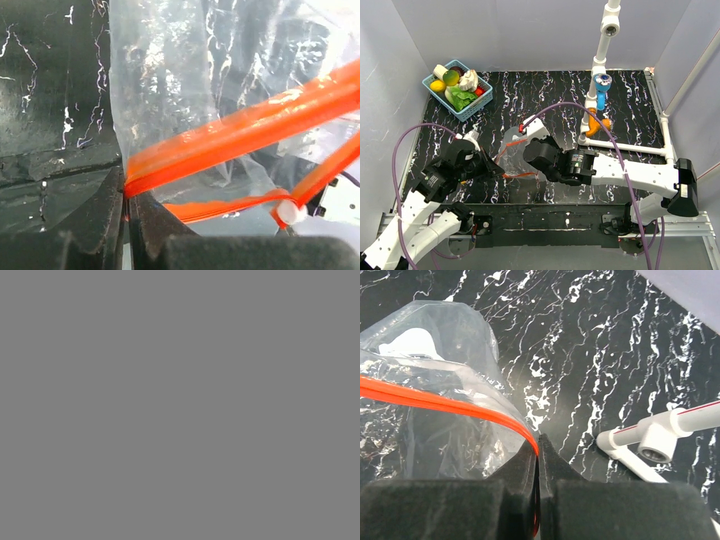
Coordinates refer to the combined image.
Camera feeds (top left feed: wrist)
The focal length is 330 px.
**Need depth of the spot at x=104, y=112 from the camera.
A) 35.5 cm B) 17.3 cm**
A

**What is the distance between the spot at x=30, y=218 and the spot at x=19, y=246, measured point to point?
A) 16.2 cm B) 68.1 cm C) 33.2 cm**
C

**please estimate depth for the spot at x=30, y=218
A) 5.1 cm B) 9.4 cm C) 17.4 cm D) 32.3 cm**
D

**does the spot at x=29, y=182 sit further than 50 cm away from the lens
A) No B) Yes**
A

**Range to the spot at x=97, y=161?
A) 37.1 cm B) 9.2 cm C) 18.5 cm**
A

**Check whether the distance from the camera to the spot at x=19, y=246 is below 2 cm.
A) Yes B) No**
B

